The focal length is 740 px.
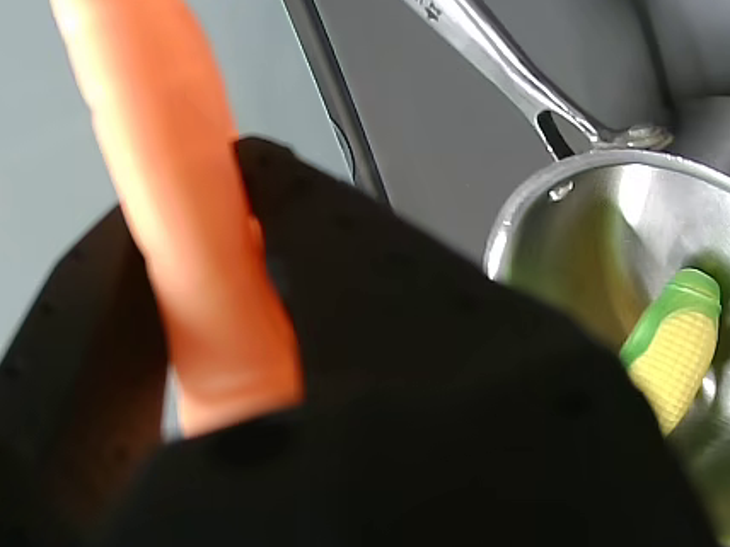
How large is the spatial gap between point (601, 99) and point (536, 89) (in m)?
0.099

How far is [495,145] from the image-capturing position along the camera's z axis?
437mm

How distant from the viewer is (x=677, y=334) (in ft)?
1.067

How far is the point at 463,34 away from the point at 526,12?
4.34 inches

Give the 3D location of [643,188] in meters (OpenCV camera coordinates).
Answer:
(0.146, -0.042, 0.356)

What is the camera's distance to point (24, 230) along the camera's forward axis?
421mm

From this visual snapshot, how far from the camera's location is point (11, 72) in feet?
1.297

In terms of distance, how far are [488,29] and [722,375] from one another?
0.239 m

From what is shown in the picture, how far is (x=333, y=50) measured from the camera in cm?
51.5

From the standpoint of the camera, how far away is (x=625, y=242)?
1.250 ft

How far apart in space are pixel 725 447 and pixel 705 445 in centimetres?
1.3

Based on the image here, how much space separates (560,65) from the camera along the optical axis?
36.3cm

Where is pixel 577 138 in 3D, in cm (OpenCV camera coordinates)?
(8.7, -5.3, 28.5)

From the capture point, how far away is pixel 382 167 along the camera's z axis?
0.545m

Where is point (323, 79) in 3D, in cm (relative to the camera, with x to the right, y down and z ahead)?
(-2.9, -14.1, 52.4)

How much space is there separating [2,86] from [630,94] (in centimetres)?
35.7

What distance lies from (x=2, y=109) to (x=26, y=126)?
1.9cm

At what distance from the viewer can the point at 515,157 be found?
0.429 metres
